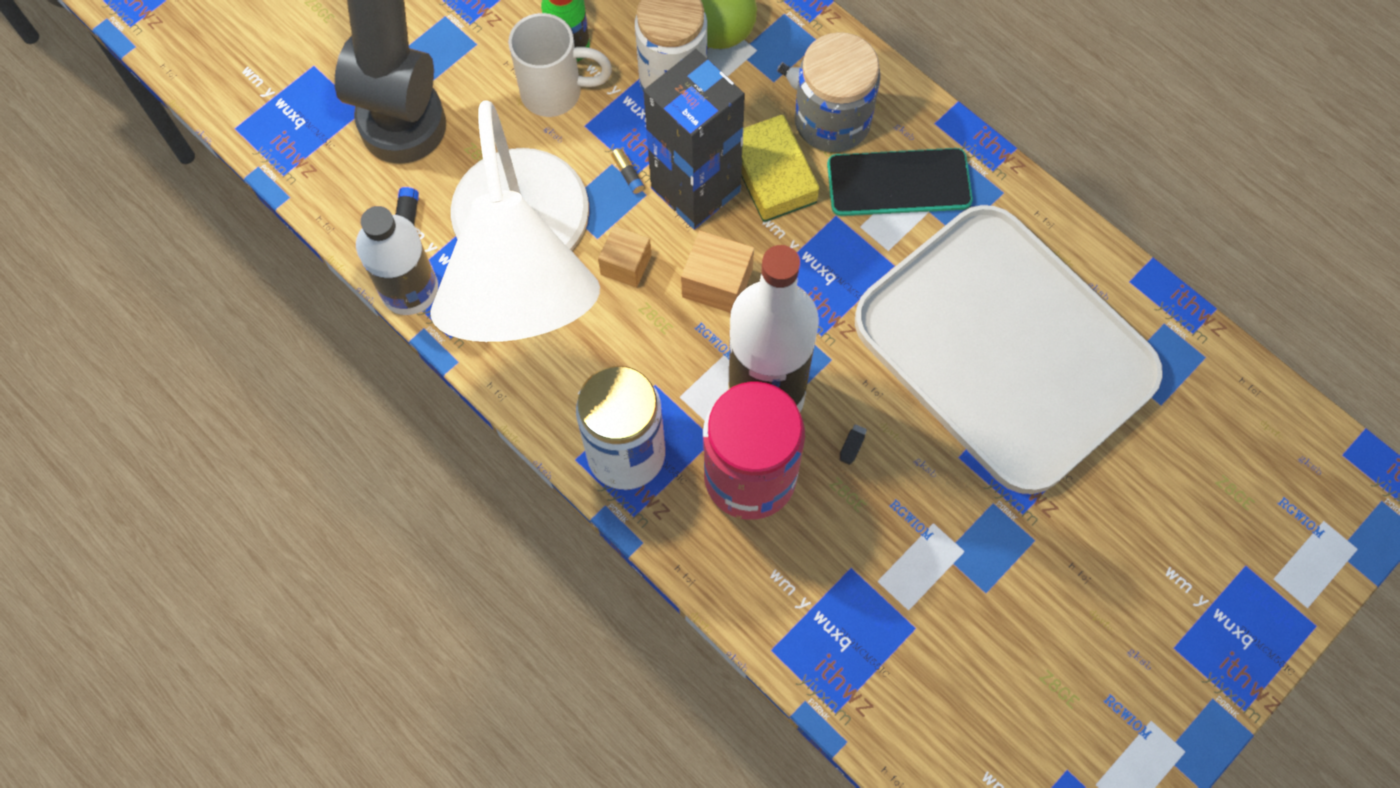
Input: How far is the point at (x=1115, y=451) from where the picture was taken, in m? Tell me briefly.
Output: Roughly 1.37 m from the viewpoint.
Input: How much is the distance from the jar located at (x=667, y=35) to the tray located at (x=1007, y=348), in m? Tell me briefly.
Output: My estimate is 0.46 m.
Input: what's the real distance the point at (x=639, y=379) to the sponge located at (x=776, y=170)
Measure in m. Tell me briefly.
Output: approx 0.32 m
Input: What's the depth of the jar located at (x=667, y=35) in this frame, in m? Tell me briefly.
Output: The jar located at (x=667, y=35) sits about 1.40 m away.
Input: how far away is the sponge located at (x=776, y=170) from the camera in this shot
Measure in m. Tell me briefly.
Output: Depth: 1.44 m.
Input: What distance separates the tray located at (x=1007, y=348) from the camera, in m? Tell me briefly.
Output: I'd say 1.41 m.
